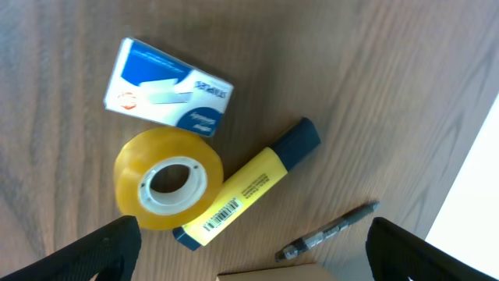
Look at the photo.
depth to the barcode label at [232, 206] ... 162 mm.
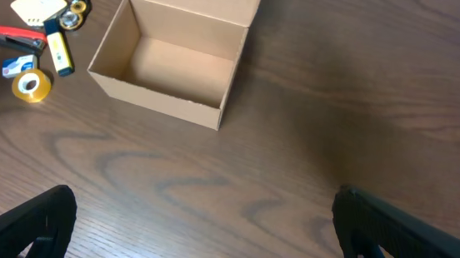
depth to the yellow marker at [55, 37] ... 478 mm.
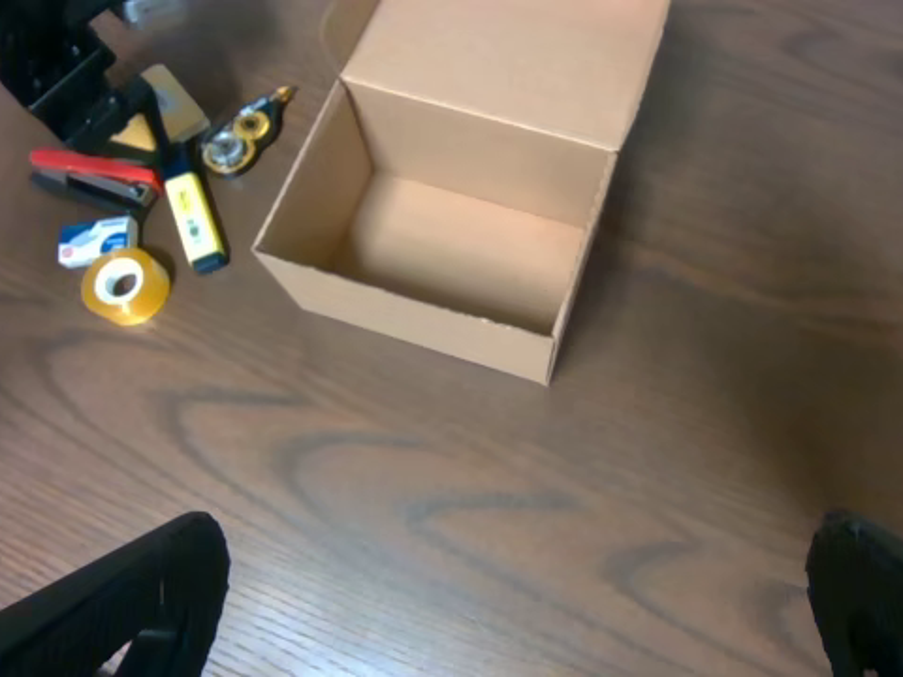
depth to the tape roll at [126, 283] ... 455 mm.
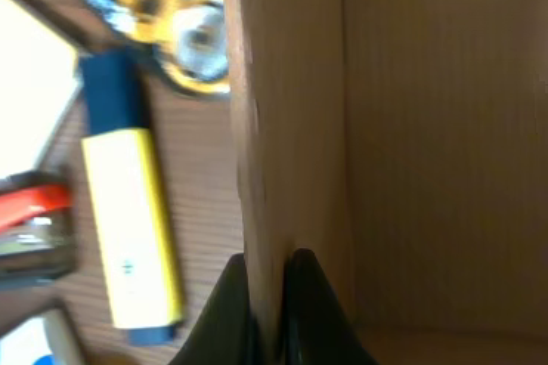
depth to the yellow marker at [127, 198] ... 184 mm.
